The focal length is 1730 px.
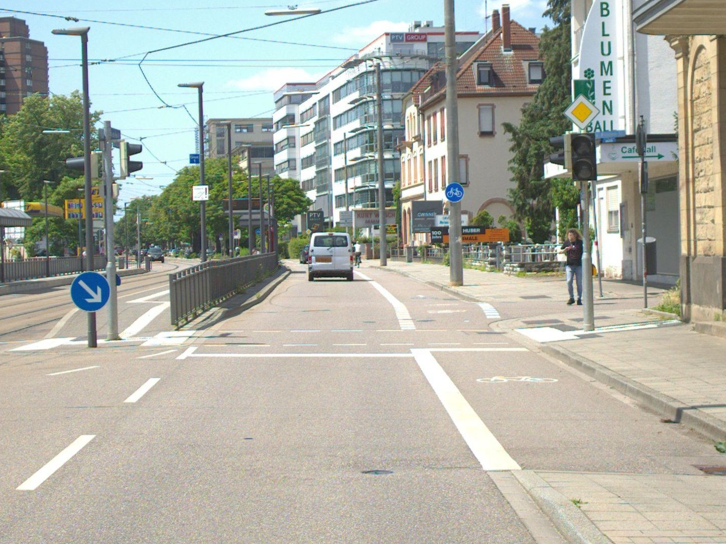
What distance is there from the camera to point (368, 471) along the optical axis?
11.9m

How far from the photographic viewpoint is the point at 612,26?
48.8 metres

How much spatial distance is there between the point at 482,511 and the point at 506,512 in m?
0.14

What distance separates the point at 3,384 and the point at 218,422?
555cm

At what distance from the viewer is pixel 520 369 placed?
21533mm

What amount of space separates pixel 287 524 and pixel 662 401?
7732 millimetres

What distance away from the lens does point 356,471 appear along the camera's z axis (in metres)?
11.9

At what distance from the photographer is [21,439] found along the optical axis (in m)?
13.7

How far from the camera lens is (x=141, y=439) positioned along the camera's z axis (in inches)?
536

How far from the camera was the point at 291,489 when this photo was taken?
427 inches

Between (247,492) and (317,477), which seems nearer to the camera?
(247,492)

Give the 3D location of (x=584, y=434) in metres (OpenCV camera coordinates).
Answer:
(1.83, 1.34, 14.39)

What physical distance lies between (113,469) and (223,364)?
10440 mm

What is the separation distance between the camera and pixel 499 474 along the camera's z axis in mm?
11664

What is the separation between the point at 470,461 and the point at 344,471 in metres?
1.07

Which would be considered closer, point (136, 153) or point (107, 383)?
point (107, 383)

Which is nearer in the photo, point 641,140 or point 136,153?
point 136,153

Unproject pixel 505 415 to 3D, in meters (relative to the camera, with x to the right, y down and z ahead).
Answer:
(1.31, 1.31, 15.98)

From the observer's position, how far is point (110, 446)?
516 inches

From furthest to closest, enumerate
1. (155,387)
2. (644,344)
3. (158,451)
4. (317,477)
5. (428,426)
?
(644,344), (155,387), (428,426), (158,451), (317,477)

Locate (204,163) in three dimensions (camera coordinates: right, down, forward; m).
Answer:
(-3.29, -2.23, 35.85)

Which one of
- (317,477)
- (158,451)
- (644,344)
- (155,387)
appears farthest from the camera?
(644,344)

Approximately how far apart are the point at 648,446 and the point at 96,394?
22.3 ft
